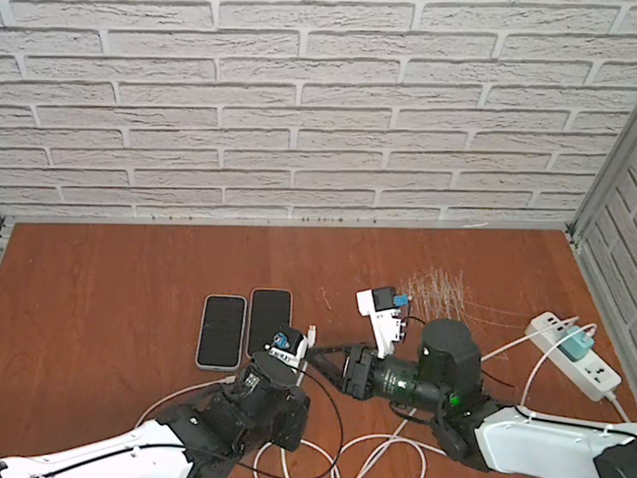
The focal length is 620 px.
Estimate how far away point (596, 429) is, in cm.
55.5
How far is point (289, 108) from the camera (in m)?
1.067
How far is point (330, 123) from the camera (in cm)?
109.0
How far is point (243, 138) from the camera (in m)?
1.115
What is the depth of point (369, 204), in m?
1.240
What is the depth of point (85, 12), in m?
0.937
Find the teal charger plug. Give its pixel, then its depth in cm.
(576, 347), 97.5 cm
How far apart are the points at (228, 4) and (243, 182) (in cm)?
35.0
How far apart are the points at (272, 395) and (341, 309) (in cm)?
48.3
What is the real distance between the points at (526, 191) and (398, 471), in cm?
63.1
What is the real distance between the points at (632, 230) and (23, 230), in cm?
114.5
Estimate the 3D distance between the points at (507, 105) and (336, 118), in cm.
29.4
